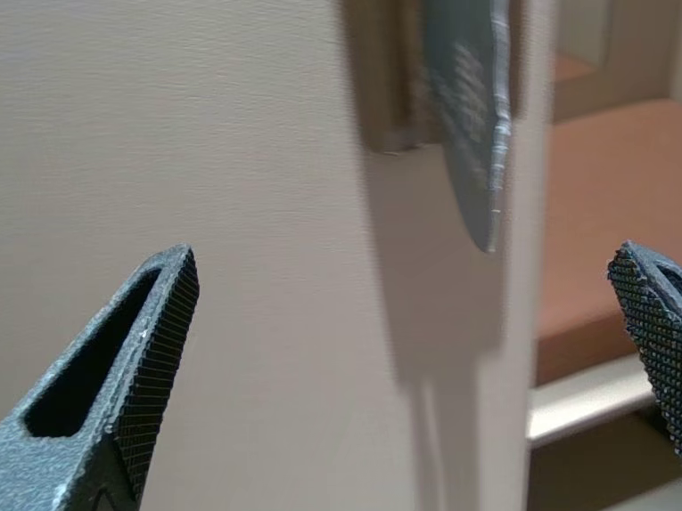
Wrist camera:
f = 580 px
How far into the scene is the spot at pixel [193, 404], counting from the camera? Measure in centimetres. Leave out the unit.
32
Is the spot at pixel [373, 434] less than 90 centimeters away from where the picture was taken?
yes
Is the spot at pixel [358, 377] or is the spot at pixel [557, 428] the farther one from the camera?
spot at pixel [557, 428]
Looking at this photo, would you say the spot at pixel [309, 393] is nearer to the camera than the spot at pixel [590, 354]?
yes
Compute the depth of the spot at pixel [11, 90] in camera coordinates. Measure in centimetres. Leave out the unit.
22
